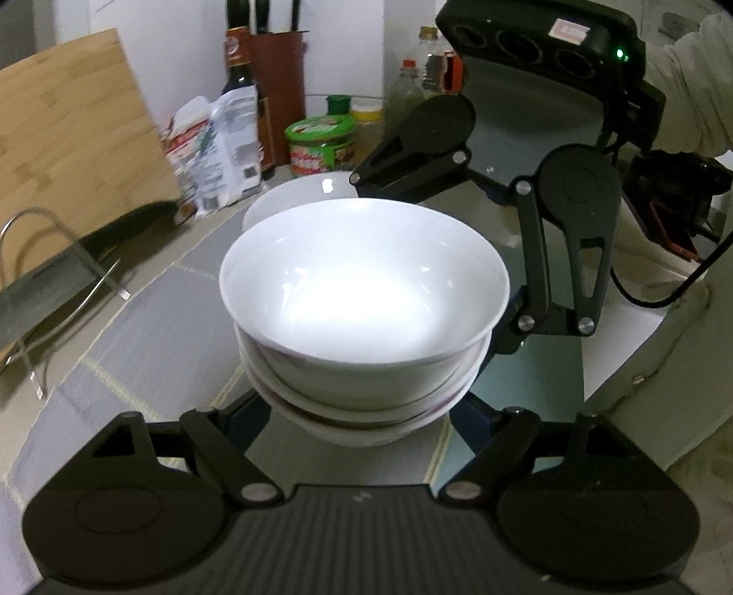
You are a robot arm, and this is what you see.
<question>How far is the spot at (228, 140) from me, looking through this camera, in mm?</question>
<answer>389</answer>
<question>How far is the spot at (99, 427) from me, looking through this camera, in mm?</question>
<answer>193</answer>
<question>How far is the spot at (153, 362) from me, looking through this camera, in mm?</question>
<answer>244</answer>
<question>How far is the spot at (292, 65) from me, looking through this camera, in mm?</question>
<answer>441</answer>
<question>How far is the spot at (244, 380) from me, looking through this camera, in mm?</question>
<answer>237</answer>
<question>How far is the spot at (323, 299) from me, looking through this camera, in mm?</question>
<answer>164</answer>
